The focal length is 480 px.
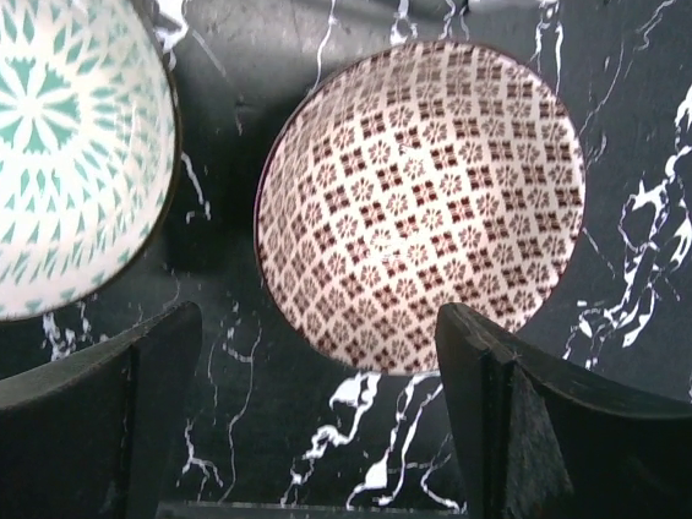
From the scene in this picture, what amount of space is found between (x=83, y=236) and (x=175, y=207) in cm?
4.4

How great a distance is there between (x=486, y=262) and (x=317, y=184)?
0.251ft

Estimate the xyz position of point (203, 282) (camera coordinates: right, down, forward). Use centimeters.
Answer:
(-6.3, 1.0, 21.3)

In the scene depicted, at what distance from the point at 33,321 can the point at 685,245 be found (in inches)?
12.87

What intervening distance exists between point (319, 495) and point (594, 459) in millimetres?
238

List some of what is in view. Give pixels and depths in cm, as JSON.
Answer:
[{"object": "green bowl", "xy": [38, 131], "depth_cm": 17.1}]

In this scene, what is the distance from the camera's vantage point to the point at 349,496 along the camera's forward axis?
0.274 m

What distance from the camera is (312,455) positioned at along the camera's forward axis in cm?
25.9

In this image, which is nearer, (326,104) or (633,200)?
(326,104)

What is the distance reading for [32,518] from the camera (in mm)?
67

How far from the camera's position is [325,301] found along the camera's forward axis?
18.4 cm

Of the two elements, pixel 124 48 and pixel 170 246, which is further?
pixel 170 246

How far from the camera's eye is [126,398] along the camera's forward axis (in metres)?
0.093

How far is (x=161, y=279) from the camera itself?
20.9cm

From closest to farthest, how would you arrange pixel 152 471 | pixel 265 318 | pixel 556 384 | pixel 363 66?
pixel 556 384, pixel 152 471, pixel 363 66, pixel 265 318

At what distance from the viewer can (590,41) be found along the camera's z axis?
21.2cm

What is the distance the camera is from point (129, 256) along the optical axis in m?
0.142

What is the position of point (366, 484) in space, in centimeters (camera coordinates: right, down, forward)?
(1.2, 12.8, 27.3)
